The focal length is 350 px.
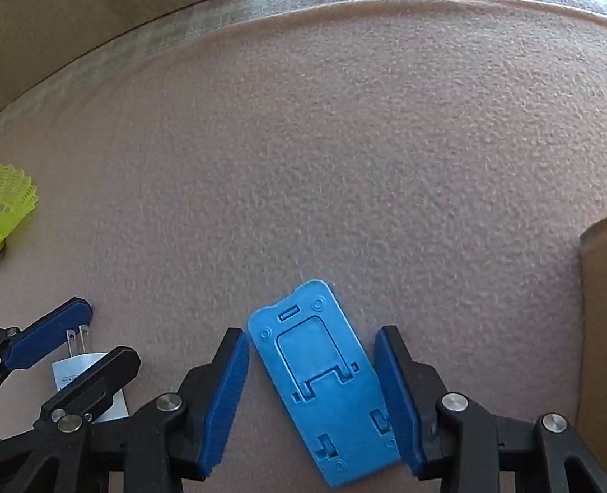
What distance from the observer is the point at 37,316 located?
181 millimetres

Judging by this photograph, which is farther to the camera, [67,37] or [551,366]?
[67,37]

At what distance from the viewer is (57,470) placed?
52 millimetres

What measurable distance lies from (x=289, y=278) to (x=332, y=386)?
4.6 centimetres

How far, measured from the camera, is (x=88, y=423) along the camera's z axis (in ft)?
0.219

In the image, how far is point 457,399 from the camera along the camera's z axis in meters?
0.076

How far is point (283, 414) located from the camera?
12.8 centimetres

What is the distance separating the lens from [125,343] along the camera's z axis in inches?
6.11

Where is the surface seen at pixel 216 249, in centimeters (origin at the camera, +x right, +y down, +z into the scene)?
(-3.9, 0.1, 15.1)

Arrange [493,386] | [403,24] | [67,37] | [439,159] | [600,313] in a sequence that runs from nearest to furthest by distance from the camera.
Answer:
[600,313]
[493,386]
[439,159]
[403,24]
[67,37]

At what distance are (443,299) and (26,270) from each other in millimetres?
268

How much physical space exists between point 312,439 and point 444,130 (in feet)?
0.454

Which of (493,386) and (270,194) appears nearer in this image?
(493,386)

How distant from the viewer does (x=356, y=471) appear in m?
0.111

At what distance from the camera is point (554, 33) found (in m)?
0.129

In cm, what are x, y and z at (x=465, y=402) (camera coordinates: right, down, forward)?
(4.1, 4.0, 7.5)

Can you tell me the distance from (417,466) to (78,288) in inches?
7.65

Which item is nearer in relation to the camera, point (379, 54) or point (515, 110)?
point (515, 110)

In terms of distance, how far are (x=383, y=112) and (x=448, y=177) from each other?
42 mm

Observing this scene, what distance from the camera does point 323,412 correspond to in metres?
0.120

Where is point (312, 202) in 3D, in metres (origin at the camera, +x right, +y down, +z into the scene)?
(0.004, -0.018, 0.144)

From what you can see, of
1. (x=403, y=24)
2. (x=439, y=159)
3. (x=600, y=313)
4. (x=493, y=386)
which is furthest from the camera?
(x=403, y=24)
